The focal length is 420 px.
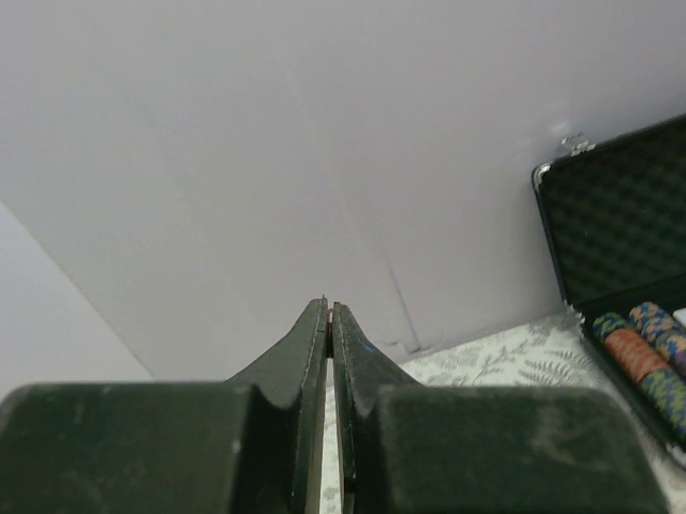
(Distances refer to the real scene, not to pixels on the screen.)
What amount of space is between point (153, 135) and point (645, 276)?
645 mm

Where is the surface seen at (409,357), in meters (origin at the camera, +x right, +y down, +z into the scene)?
(0.119, 0.152, 0.662)

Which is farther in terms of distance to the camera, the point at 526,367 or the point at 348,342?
the point at 526,367

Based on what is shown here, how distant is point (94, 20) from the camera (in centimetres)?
43.9

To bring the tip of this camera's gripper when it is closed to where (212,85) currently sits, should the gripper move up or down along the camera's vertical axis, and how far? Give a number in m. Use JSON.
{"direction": "up", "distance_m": 0.218}

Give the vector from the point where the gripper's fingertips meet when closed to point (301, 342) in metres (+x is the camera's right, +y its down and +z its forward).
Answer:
(-0.007, 0.002, -0.047)

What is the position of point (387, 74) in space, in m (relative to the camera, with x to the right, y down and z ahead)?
(0.061, -0.214, 0.480)

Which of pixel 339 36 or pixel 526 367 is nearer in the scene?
pixel 339 36

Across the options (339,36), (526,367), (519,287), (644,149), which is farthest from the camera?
(519,287)

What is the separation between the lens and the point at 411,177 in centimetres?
53.9

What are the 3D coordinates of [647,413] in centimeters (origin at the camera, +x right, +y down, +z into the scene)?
(32.0, 15.7, 42.4)

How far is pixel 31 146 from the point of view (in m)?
0.491

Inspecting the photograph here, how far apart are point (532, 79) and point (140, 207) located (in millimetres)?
503

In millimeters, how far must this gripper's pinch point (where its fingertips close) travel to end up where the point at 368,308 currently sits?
484

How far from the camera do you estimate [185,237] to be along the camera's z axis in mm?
558

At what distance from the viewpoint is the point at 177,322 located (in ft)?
2.029

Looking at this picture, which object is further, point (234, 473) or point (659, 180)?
point (659, 180)

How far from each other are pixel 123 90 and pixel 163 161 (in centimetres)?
8.7

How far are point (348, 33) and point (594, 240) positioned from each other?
0.394 m

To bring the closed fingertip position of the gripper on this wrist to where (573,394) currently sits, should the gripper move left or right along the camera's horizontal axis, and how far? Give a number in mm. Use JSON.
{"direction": "right", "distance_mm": 21}

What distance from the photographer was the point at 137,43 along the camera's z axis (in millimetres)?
451

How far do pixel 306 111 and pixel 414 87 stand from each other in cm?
13.0

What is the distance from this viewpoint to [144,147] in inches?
19.73

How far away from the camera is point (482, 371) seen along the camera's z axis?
1.928 feet

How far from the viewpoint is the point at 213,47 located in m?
0.457

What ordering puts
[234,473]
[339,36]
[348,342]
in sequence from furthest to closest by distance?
[339,36]
[348,342]
[234,473]

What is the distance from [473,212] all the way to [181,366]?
49.3 centimetres
